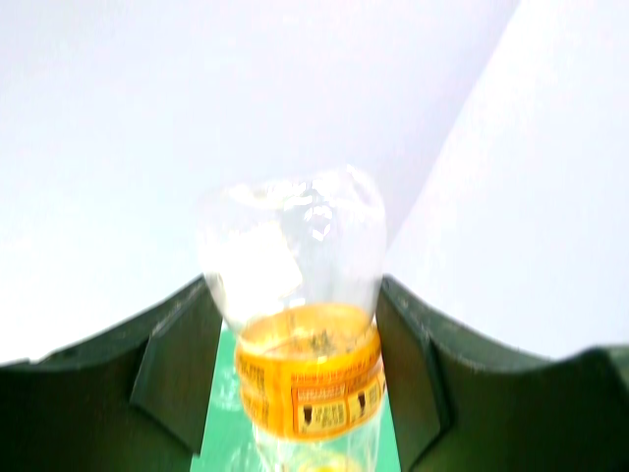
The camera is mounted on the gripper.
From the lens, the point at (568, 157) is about 0.492 m away.
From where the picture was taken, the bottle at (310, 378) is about 0.124 m away.
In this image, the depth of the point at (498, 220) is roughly 0.568 m.
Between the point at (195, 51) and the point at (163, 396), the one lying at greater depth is the point at (195, 51).
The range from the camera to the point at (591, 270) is 0.480 m.
